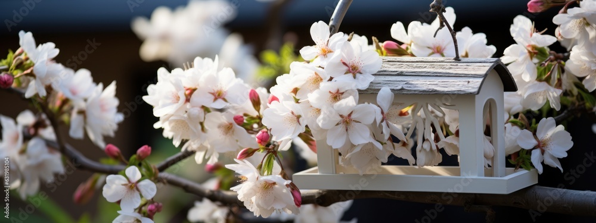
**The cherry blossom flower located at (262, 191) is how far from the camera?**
61.8 centimeters

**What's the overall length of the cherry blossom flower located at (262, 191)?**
5.7 centimeters

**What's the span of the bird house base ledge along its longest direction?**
16.6 centimeters

